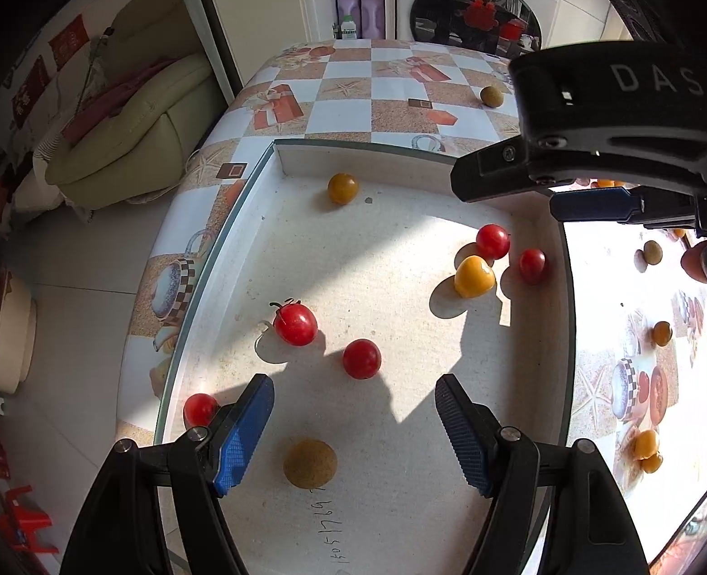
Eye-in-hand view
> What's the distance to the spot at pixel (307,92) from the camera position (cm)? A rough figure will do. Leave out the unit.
27
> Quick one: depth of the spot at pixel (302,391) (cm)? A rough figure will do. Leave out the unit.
15
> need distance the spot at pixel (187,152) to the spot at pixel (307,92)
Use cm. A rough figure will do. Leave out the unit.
82
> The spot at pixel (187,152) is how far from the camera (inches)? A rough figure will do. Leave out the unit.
32
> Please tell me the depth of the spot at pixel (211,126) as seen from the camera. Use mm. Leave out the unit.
913
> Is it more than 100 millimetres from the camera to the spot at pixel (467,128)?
yes
